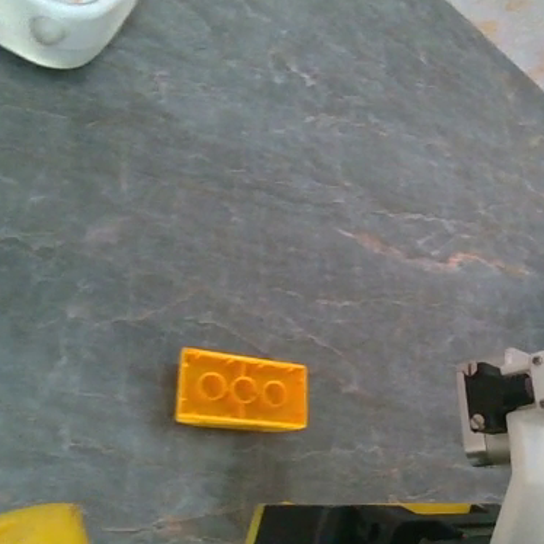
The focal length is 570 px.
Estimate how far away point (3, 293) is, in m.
0.247
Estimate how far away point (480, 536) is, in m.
0.187
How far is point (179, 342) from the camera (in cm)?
28.4
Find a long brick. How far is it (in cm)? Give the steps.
Pixel: (242, 390)
Edge pixels: (176, 385), (307, 395)
Apparent size = √((307 − 176)² + (395 − 385)²) = 131 px
True size ≈ 6.6 cm
Depth = focal length × true size / apparent size = 570 × 6.6 / 131 = 28.7 cm
